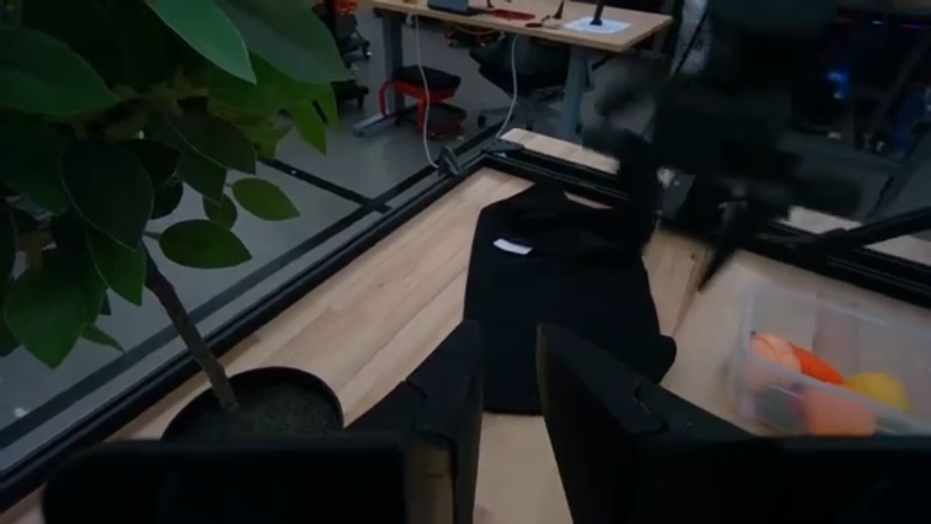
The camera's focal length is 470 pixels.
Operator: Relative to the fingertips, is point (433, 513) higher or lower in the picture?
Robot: lower
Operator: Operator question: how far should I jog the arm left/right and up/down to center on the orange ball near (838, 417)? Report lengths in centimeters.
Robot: right 30.5 centimetres and down 20.2 centimetres
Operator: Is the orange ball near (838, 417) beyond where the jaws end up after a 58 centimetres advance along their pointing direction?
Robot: no
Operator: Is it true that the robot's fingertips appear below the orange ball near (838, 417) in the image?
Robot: no
